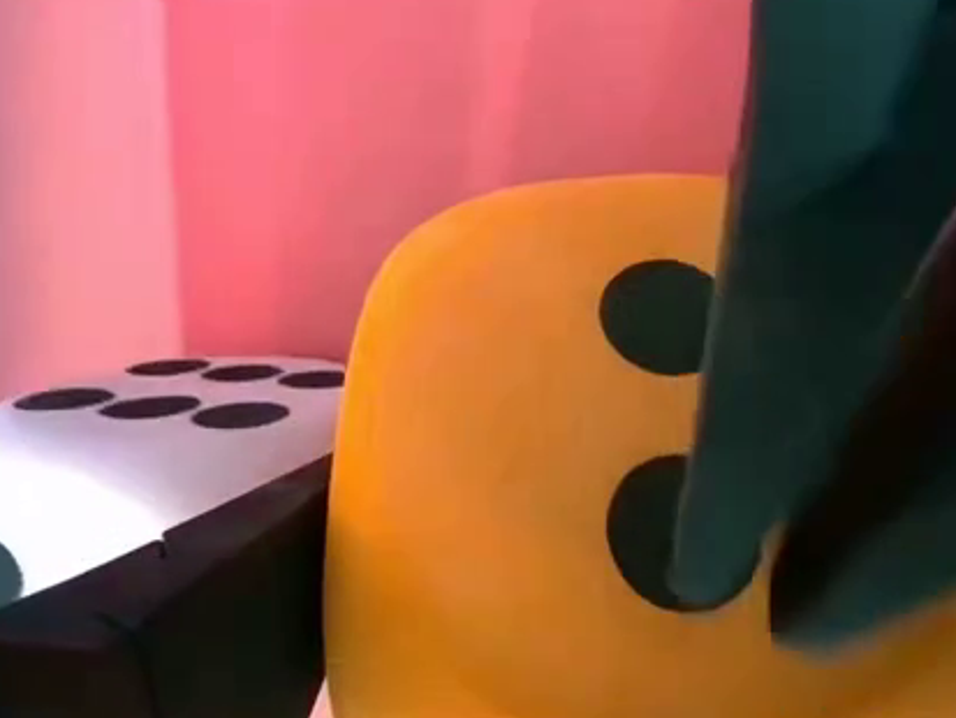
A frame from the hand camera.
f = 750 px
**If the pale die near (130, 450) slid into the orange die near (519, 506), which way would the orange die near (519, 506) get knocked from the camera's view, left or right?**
Right.

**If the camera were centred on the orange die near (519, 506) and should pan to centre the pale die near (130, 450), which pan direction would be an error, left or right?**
Right.

